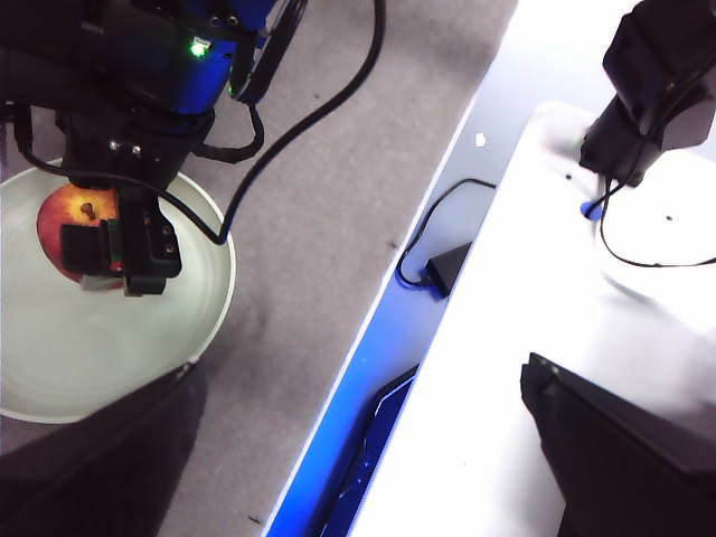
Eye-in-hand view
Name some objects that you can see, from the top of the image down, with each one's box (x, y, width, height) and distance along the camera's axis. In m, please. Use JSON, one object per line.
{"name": "black electronic device", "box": [0, 0, 307, 295], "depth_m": 0.237}
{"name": "black electronic device", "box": [580, 0, 136, 186], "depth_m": 0.332}
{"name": "white plate", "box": [0, 169, 236, 254], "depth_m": 0.354}

